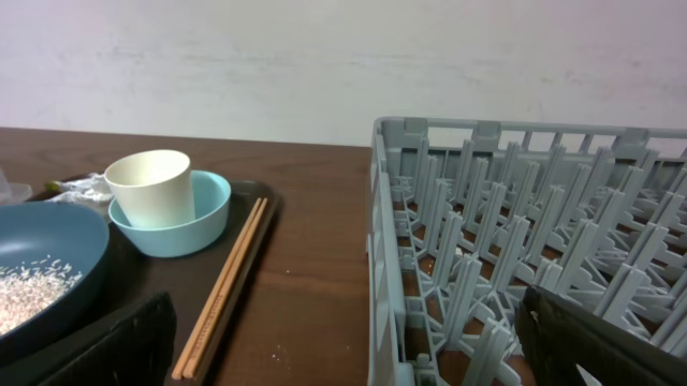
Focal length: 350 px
Turned upside down by a half turn, would the image show the white cup in its left half?
no
Is the white cup more or less of a hazard to an arm working on the right side of the view than to one on the left?
less
To put the small light-blue bowl at (x=173, y=241) at the image centre by turning the camera, should the camera turn left or right?
left
